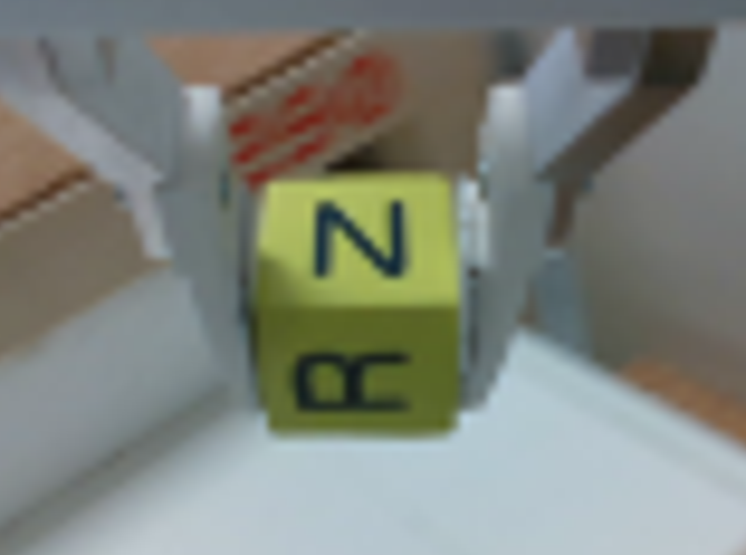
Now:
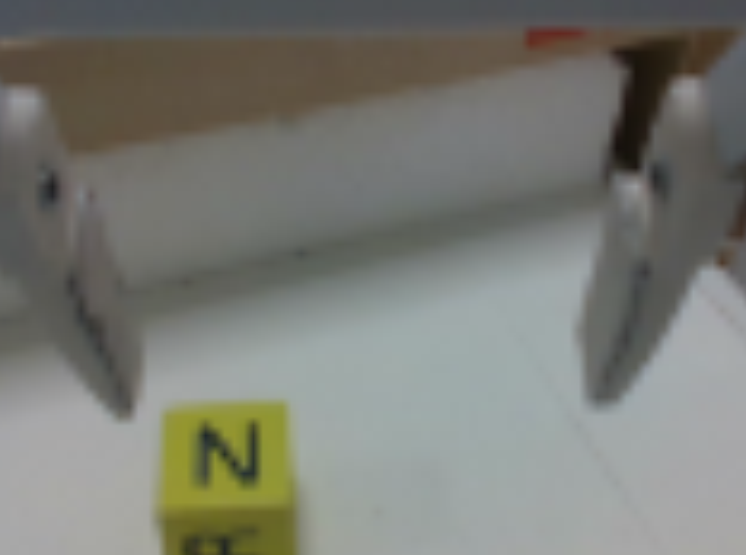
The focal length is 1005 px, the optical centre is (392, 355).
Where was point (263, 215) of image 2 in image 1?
[45, 443]
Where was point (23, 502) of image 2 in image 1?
out of view
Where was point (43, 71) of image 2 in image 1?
out of view
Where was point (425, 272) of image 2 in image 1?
[228, 433]
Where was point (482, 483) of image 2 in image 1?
out of view
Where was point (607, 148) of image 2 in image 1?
hidden
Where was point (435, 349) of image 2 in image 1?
[253, 504]
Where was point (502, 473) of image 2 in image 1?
out of view
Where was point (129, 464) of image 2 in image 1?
out of view
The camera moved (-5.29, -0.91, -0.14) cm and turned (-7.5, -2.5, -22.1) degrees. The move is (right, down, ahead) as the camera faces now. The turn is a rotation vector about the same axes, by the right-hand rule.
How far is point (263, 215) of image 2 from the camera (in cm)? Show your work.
In image 1: (45, 443)
Lens distortion: small
Corrected for the turn = (45, 443) rotated by (7.5, 2.5, 22.1) degrees = (108, 187)
Shift in x = 108 − 263 = -155 px
Pixels from centre = 108 − 392 = -284 px
Depth = (focal length × move right − pixels from centre × move ahead) / shift = (1005 × (-5.29) − (-284) × (-0.14)) / (-155) = (-5316.45 − 39.76) / (-155) = -5356.21 / (-155) = 34.6 cm
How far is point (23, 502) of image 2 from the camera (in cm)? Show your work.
In image 1: out of view, so can't triangulate
Depth by eye ≈ 28.8 cm
